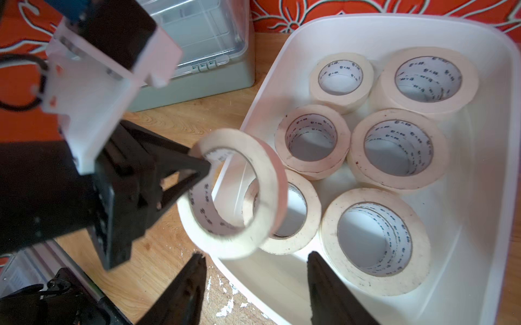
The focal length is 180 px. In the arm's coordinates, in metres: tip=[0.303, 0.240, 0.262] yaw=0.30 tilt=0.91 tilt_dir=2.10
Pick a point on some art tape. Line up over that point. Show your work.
Art tape: pixel (281, 244)
Where the gripper would land: (292, 253)
Gap right in the image ≈ -0.014 m
Gap up in the image ≈ 0.011 m
Image right, in the arm's axes = (cos(yaw), sin(yaw)) = (cos(0.30), sin(0.30)) = (0.955, 0.296)
Image up, in the arm's axes = (-sin(yaw), cos(yaw)) = (-0.296, 0.955)
Move = gap right · image right + gap up · image up = -0.014 · (0.955, 0.296) + 0.011 · (-0.296, 0.955) = (-0.017, 0.006) m
New position = tip + move = (0.303, 0.240) + (-0.017, 0.006) = (0.286, 0.246) m
Distance to move = √((-0.017)² + 0.006²) = 0.018 m
Lined up before the move (within 0.02 m)? 0.018 < 0.02, so yes
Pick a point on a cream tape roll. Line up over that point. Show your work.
Cream tape roll: pixel (371, 207)
Where the gripper would land: (292, 253)
Gap right in the image ≈ 0.112 m
Gap up in the image ≈ 0.055 m
Image right, in the arm's axes = (cos(yaw), sin(yaw)) = (cos(0.30), sin(0.30)) = (0.955, 0.296)
Image up, in the arm's axes = (-sin(yaw), cos(yaw)) = (-0.296, 0.955)
Move = gap right · image right + gap up · image up = 0.112 · (0.955, 0.296) + 0.055 · (-0.296, 0.955) = (0.091, 0.086) m
New position = tip + move = (0.303, 0.240) + (0.091, 0.086) = (0.394, 0.326) m
Distance to move = √(0.091² + 0.086²) = 0.125 m
Lined up before the move (within 0.02 m)? 0.125 ≥ 0.02, so no
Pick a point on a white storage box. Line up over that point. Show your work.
White storage box: pixel (458, 225)
Where the gripper would land: (292, 253)
Gap right in the image ≈ 0.213 m
Gap up in the image ≈ 0.032 m
Image right, in the arm's axes = (cos(yaw), sin(yaw)) = (cos(0.30), sin(0.30)) = (0.955, 0.296)
Image up, in the arm's axes = (-sin(yaw), cos(yaw)) = (-0.296, 0.955)
Move = gap right · image right + gap up · image up = 0.213 · (0.955, 0.296) + 0.032 · (-0.296, 0.955) = (0.194, 0.094) m
New position = tip + move = (0.303, 0.240) + (0.194, 0.094) = (0.497, 0.334) m
Distance to move = √(0.194² + 0.094²) = 0.216 m
Lined up before the move (within 0.02 m)? 0.216 ≥ 0.02, so no
